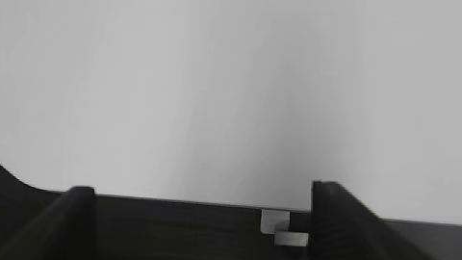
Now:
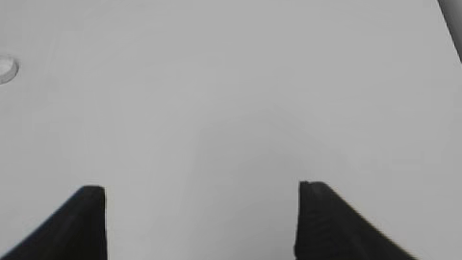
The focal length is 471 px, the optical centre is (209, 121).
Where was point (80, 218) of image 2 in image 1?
on the gripper
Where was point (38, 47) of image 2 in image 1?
out of view
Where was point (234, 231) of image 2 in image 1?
[261, 119]
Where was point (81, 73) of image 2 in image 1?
out of view
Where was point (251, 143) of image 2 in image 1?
[286, 20]
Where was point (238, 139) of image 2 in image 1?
[271, 15]
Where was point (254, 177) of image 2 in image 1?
[286, 61]
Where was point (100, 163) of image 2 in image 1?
[121, 38]
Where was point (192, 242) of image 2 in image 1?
[218, 128]
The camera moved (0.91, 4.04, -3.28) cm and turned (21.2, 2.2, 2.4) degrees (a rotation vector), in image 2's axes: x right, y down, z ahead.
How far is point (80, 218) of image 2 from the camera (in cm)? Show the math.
In image 1: it moves with the camera, so can't triangulate
Depth ≈ 9.7 cm
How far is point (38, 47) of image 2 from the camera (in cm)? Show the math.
In image 1: out of view, so can't triangulate
Depth ≈ 46.9 cm
